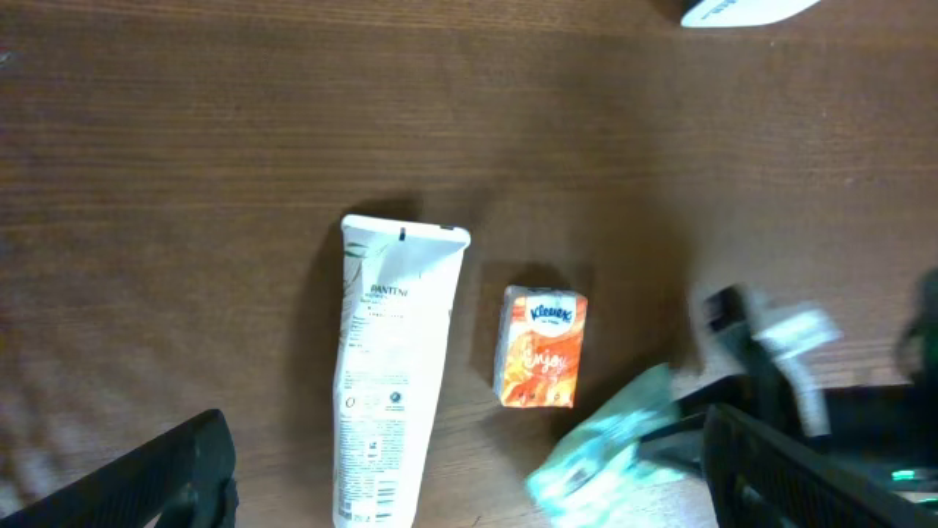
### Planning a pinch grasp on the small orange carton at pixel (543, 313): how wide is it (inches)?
I'd say 2.1 in.

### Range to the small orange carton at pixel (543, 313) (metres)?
Estimated at 0.299 m.

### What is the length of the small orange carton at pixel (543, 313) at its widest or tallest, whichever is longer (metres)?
Roughly 0.077 m.

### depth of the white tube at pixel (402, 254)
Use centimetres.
Close to 26.8 cm.

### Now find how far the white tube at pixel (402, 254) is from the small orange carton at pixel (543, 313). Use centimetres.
About 9.6 cm, straight-line.

